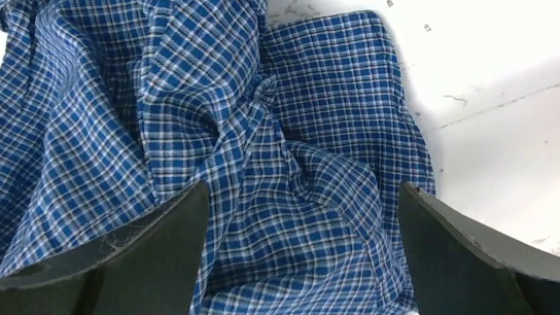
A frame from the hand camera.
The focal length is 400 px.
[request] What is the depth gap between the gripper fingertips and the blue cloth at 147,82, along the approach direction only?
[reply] approx. 1.5 inches
